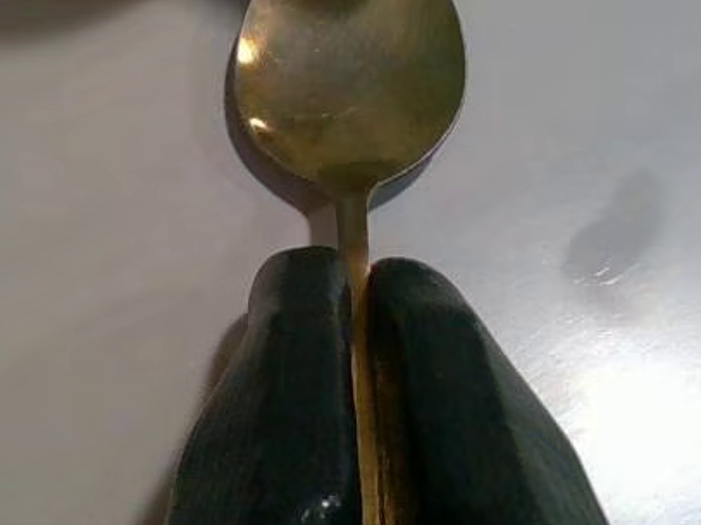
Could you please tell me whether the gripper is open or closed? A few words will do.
Closed around a handle
Camera distance of the spot at pixel [310, 88]?
~12.4 centimeters
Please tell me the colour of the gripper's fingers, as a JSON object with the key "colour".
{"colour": "black"}
What depth would a depth sensor at the camera report for the spot at pixel [117, 216]?
~11.9 centimeters
How far apart, point to point, are the spot at pixel [412, 6] and the gold spoon at [350, 54]?
~1.5 centimeters
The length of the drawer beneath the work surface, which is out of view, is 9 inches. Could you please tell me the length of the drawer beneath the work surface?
9 inches
What distance separates the gold spoon at [350, 54] from the camera?
~12.5 centimeters
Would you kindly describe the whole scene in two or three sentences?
A metallic spoon lies over a smooth, pale surface, with its bowl towards the top of the photo. Two dark fingers reach up from the bottom edge, on either side of the spoon's handle. Bright light reflects off the surface at the lower right, and there is a darker smudge-like patch above it.
